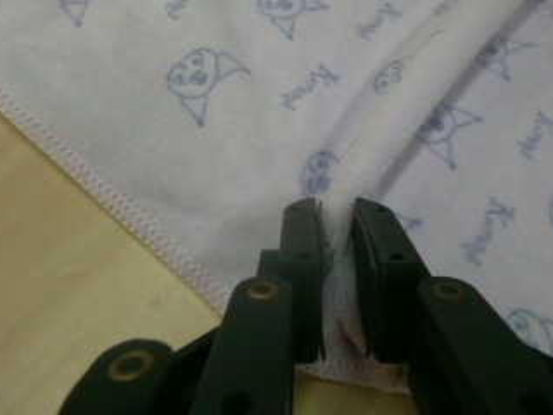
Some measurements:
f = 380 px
camera depth of point 336,220 (metres) = 0.107
camera depth of point 336,232 (metres) = 0.104
camera-to-point 343,241 distance (metres) = 0.102
point 527,215 z-depth (metres) = 0.136
point 294,239 camera distance (metres) = 0.087
point 19,132 observed depth (metres) = 0.110
